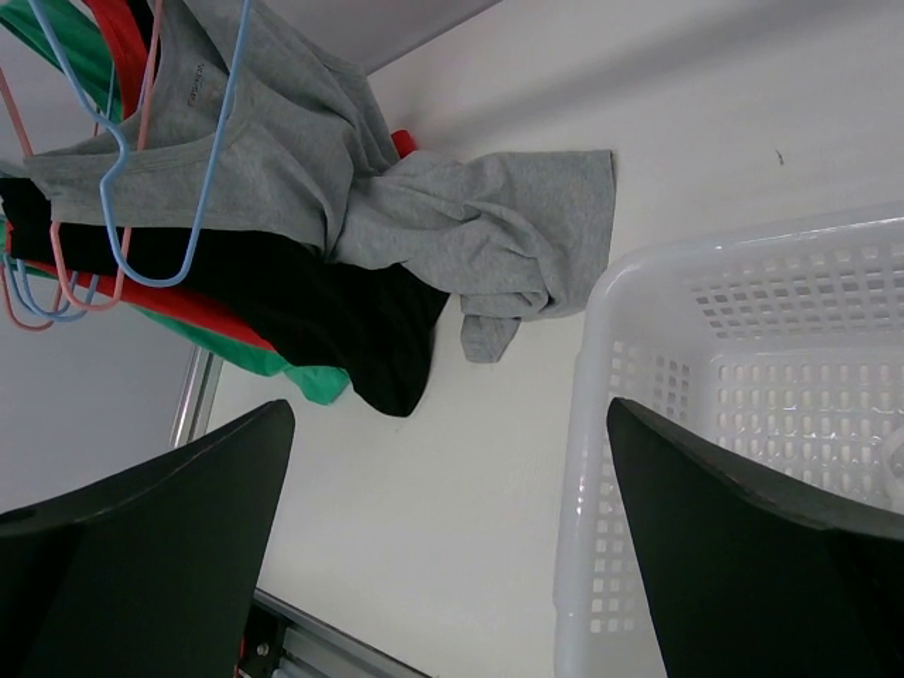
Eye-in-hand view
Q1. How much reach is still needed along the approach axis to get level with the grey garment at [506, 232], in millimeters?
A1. 300 mm

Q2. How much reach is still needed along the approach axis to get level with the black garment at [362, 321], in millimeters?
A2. 282 mm

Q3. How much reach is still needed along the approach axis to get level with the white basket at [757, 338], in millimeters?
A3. 140 mm

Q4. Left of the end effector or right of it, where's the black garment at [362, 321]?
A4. Left

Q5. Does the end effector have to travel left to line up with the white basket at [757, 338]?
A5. No

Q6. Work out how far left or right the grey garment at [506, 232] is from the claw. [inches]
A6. 1.8 in right

